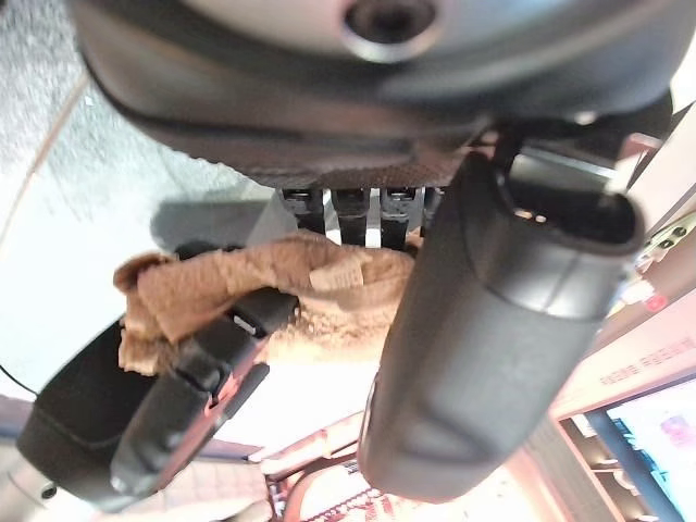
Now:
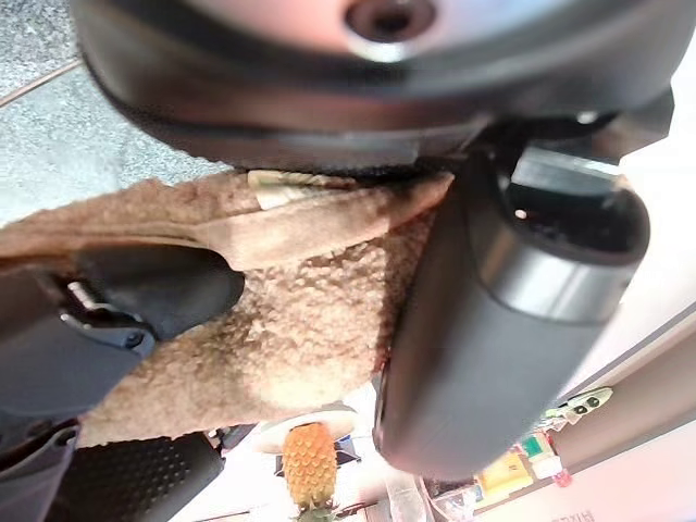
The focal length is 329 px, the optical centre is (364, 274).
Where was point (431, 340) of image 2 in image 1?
on the gripper
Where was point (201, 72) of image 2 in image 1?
on the gripper
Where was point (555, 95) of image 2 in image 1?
on the gripper
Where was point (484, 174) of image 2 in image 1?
on the gripper
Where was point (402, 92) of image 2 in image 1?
on the gripper
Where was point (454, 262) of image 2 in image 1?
on the gripper
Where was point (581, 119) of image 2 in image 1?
on the gripper
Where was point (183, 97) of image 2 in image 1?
on the gripper
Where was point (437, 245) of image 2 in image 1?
on the gripper
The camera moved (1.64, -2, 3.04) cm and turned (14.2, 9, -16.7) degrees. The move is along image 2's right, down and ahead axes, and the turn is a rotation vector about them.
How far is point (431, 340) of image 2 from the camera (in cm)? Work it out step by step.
In image 1: it moves with the camera, so can't triangulate
Depth by eye ≈ 6.6 cm
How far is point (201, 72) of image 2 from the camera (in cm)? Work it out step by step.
In image 1: it moves with the camera, so can't triangulate
Depth by eye ≈ 4.7 cm
